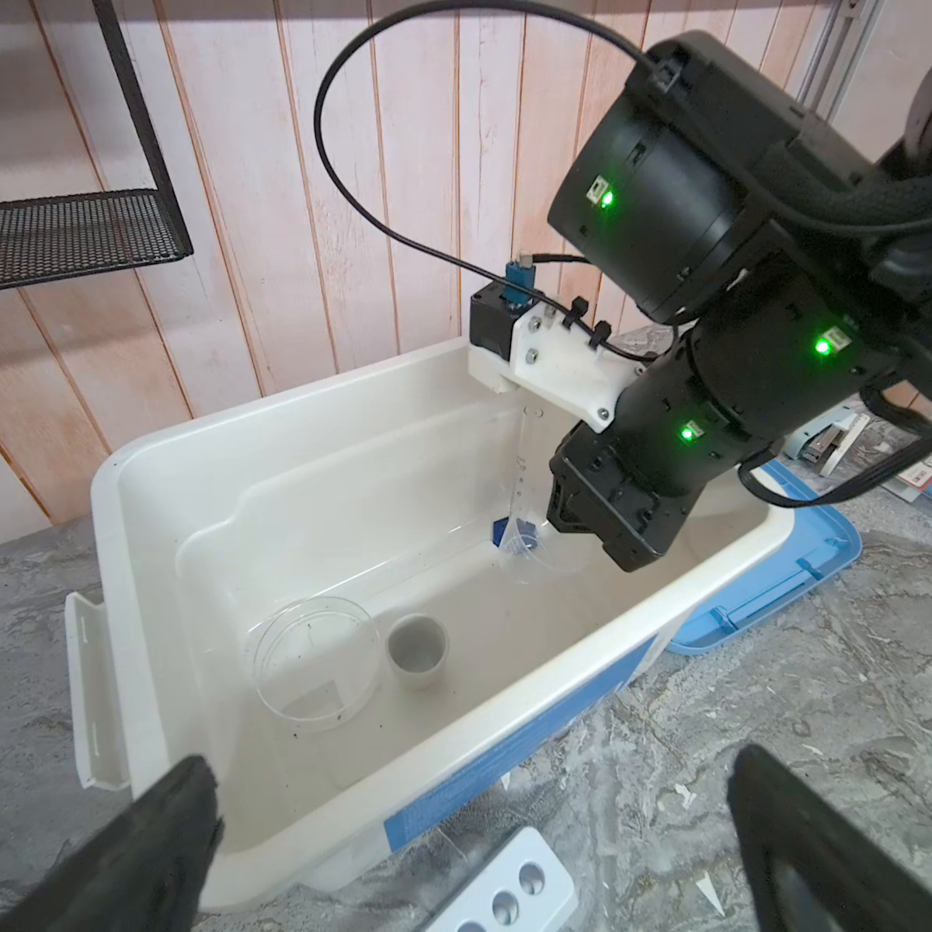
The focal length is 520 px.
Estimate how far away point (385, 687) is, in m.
0.381
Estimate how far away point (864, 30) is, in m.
0.584
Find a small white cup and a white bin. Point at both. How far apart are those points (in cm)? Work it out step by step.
Small white cup: at (416, 635), depth ≈ 37.8 cm
White bin: at (339, 487), depth ≈ 38.5 cm
Difference across the image ≈ 11.6 cm
Depth difference = 38.5 - 37.8 = 0.7 cm
Straight-line distance = sqrt(difference across the image^2 + depth difference^2) = sqrt(11.6^2 + 0.7^2) = 11.6 cm
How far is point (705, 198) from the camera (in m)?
0.163
